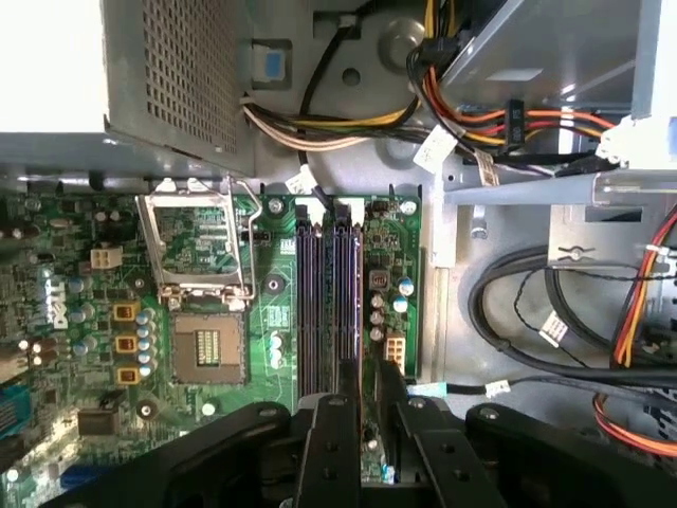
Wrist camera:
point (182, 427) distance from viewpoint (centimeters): 24.3
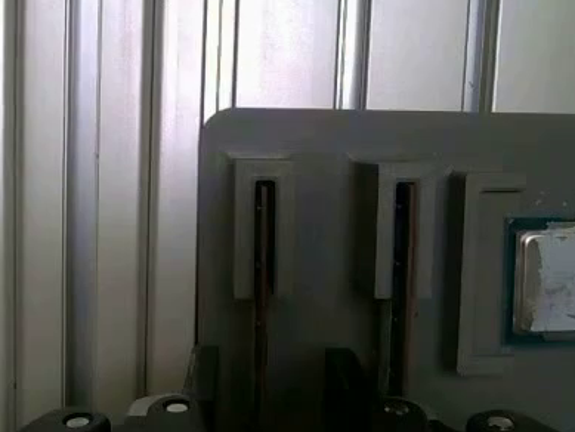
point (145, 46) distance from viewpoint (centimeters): 16.6
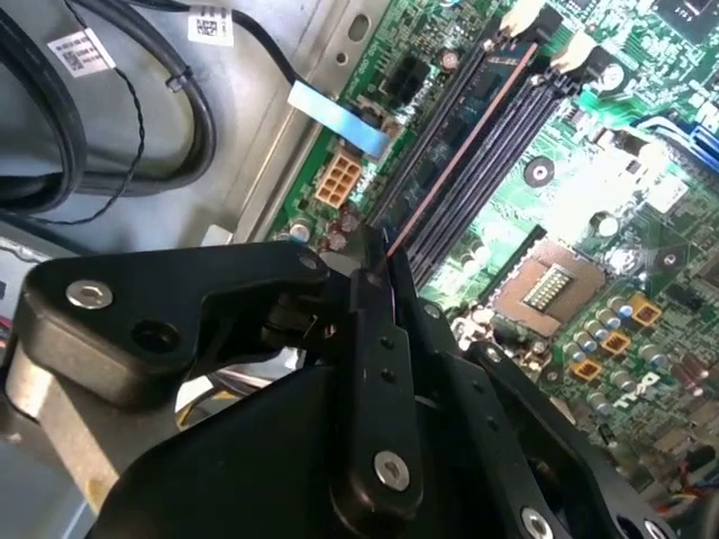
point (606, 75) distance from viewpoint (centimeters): 15.6
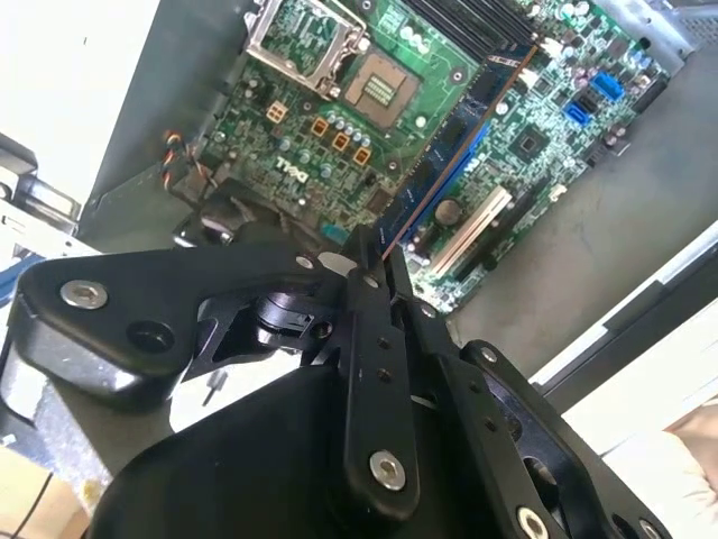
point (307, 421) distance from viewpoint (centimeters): 7.5
